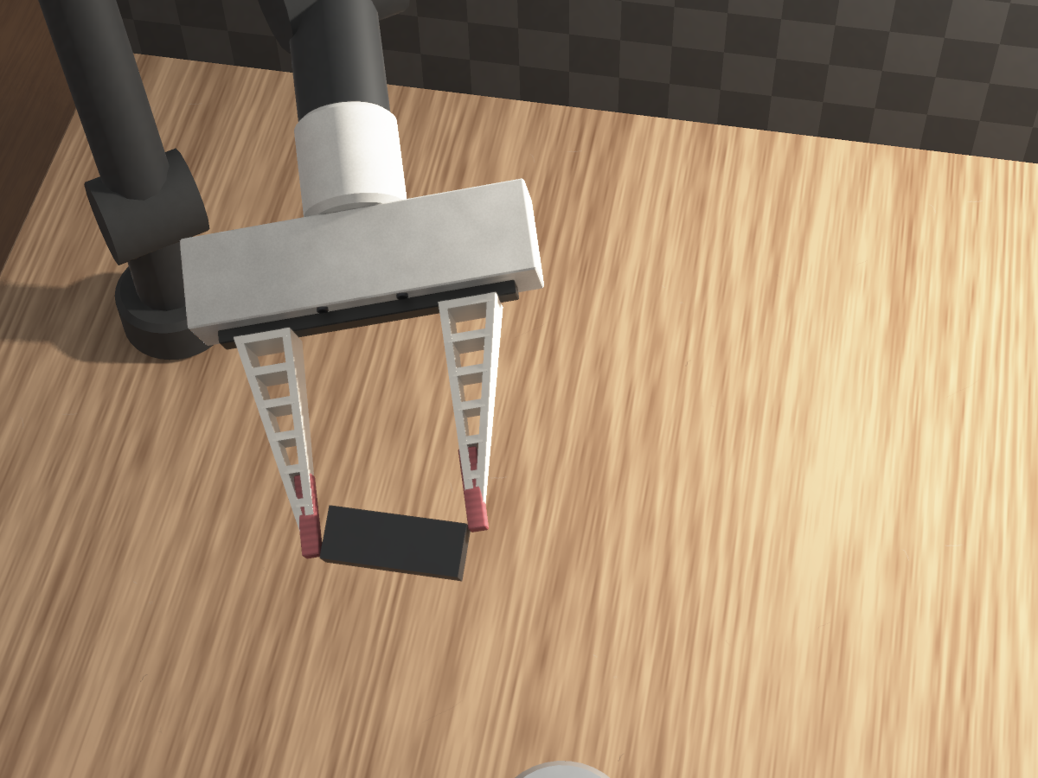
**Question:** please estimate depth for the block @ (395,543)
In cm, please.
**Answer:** 74.3 cm

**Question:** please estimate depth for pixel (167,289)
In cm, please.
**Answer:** 110.9 cm

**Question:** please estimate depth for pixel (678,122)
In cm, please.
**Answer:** 125.6 cm

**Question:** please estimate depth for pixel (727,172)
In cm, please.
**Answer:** 122.9 cm

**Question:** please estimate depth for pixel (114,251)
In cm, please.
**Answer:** 106.5 cm

